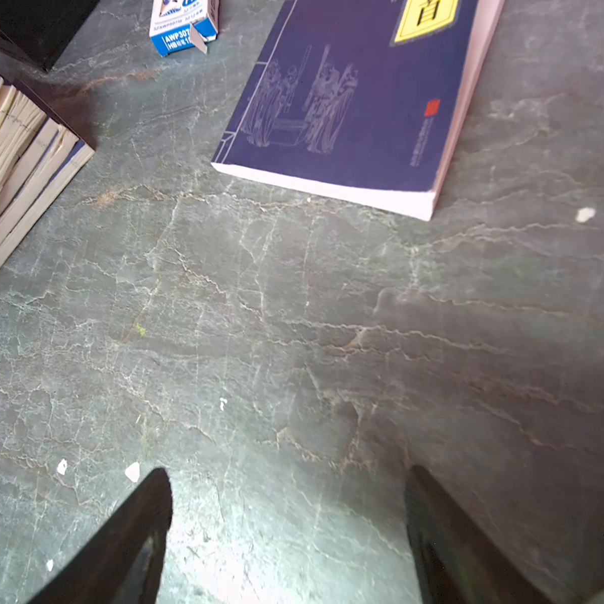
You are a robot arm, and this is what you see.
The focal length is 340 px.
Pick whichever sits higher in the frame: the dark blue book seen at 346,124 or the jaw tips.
the dark blue book seen at 346,124

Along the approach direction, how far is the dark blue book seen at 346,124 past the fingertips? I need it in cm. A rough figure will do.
14

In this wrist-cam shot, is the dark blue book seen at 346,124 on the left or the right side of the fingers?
right

